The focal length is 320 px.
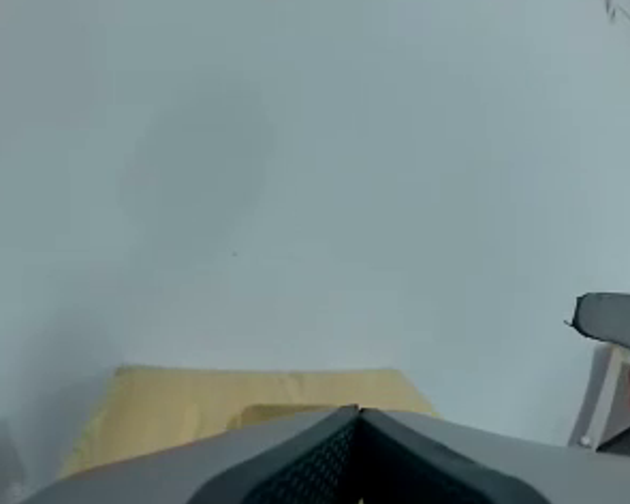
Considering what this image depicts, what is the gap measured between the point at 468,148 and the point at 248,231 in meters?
0.529

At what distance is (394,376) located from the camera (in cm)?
68.0

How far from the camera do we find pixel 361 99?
0.612 m

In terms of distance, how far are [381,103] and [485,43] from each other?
359 millimetres

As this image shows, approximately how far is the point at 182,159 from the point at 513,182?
766 mm

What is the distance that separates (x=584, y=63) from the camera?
2.391ft

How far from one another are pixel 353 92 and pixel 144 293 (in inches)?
22.14

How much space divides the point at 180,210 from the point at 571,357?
126.1 cm

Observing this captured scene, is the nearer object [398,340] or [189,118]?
[189,118]

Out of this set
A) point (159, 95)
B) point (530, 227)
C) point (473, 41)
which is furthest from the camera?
point (530, 227)

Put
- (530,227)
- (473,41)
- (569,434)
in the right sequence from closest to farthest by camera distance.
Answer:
(473,41)
(530,227)
(569,434)

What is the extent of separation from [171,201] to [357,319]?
438 mm

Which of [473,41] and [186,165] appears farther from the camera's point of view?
[473,41]

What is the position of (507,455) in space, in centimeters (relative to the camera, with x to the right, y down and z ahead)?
(4.6, 5.2, 6.4)

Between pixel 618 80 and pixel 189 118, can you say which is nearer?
pixel 189 118

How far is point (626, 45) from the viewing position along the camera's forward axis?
0.770 metres

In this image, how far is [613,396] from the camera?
0.839 m

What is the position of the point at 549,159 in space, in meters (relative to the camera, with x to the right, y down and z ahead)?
(0.653, -0.262, 0.740)

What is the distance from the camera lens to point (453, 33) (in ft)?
2.060

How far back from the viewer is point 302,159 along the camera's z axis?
1.991ft

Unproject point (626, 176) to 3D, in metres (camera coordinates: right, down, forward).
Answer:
(1.130, -0.276, 0.840)

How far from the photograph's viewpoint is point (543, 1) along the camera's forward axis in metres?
0.665

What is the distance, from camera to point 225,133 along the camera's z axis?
571 mm
